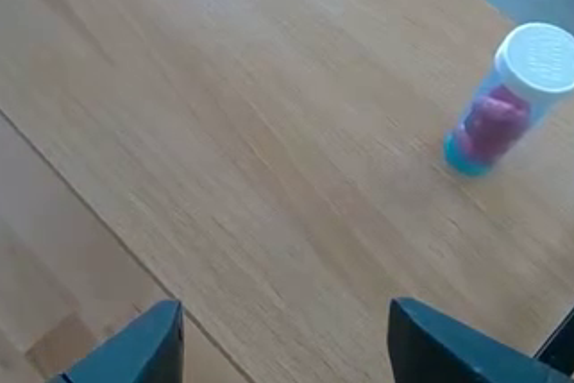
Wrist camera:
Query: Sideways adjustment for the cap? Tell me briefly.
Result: Maybe 3.3 inches to the right.
